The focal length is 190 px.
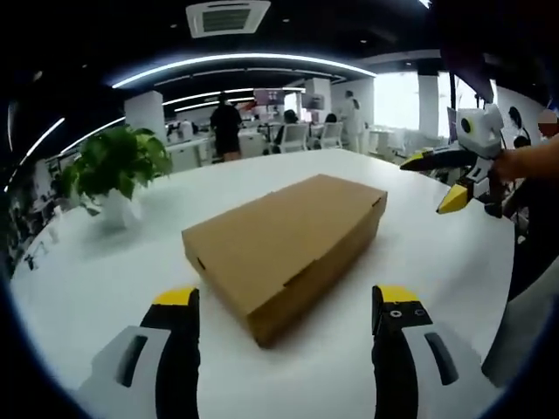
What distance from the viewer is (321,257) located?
167mm

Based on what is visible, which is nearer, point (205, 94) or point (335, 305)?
point (335, 305)

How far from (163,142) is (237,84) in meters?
3.067

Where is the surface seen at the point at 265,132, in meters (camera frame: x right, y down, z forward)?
(-0.385, -1.452, 3.312)

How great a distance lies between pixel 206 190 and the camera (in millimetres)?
593

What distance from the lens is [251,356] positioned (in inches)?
5.81

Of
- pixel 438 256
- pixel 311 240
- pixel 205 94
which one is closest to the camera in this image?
pixel 311 240

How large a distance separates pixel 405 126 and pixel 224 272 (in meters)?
5.377

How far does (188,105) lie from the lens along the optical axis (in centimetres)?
503.9

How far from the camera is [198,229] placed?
214 mm

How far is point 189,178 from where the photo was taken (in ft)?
2.496

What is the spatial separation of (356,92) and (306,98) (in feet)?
9.846

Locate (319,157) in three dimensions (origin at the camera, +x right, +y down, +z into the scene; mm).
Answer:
(175, -268, 942)

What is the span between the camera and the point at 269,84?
552.4 cm

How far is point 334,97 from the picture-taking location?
5715mm

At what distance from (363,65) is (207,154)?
193.06 inches

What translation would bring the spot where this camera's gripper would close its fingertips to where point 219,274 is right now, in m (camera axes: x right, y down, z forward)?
(-0.056, 0.008, 0.025)

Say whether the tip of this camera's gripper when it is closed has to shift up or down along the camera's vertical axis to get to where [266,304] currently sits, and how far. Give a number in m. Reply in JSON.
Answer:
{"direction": "down", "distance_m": 0.022}

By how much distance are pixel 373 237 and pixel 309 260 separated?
0.686 feet

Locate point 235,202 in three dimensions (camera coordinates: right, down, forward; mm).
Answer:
(-138, -14, 491)

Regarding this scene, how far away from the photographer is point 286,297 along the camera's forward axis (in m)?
0.146

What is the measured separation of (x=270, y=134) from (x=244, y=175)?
284.7 centimetres

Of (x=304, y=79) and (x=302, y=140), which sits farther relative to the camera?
(x=304, y=79)

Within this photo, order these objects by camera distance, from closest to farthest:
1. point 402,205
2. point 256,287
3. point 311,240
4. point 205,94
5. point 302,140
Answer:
point 256,287
point 311,240
point 402,205
point 302,140
point 205,94

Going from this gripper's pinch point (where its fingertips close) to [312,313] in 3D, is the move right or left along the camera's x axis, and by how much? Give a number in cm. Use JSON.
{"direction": "right", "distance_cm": 3.4}

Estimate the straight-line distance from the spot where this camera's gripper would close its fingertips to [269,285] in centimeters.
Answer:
2.1

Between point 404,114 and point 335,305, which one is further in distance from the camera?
point 404,114
